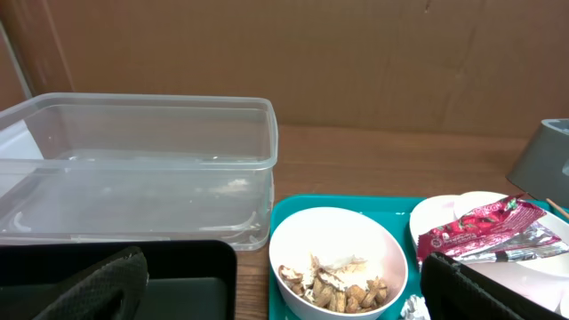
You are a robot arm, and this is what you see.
**Give the along-axis distance from the fingertip plane to the bowl located at (321, 223).
A) 17.5 cm
B) 37.9 cm
C) 82.1 cm
D) 177.9 cm**
A)

**how much left or right till im lined up with the bowl located at (321, 223)
A) 3.8 cm to the right
B) 3.8 cm to the left**
A)

**Which way should I jog the tool to line it up with the teal tray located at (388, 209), left or right?
A) right
B) left**
A)

**how far forward must the claw go to be level with the teal tray
A) 13.1 cm
B) 7.0 cm
C) 24.4 cm
D) 45.3 cm**
C)

